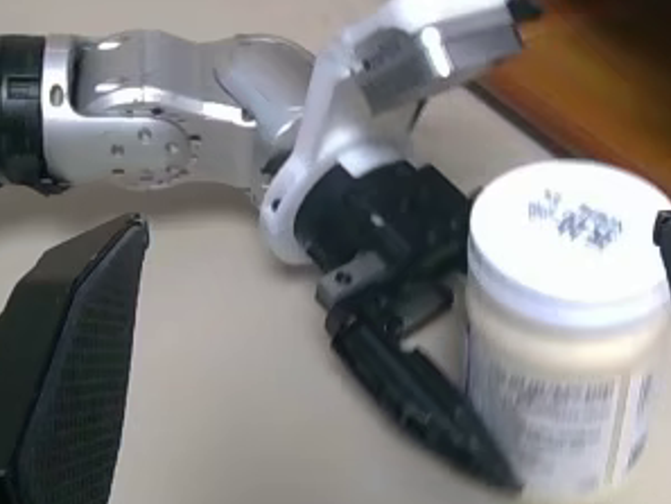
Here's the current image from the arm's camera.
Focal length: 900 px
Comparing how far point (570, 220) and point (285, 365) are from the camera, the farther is point (285, 365).
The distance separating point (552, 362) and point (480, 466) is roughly 5cm.
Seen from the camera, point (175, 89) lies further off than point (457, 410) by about 5cm.
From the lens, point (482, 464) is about 27cm away.
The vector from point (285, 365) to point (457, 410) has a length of 8cm.
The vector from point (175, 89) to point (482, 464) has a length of 16cm.
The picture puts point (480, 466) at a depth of 27cm.
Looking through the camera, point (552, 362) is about 23cm away.
